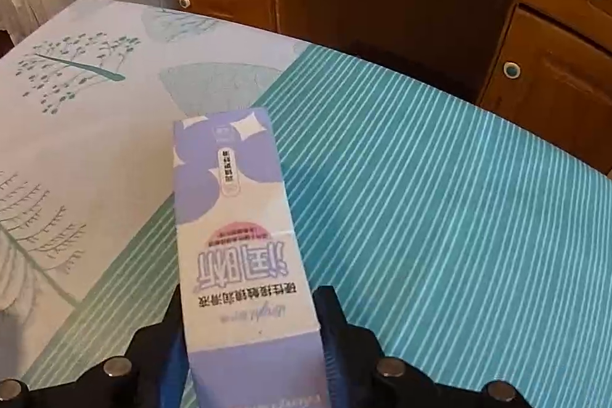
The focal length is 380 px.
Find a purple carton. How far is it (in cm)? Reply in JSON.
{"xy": [246, 273], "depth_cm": 10.1}
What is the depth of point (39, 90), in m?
0.230
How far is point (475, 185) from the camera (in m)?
0.153
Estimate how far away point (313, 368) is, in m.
0.089
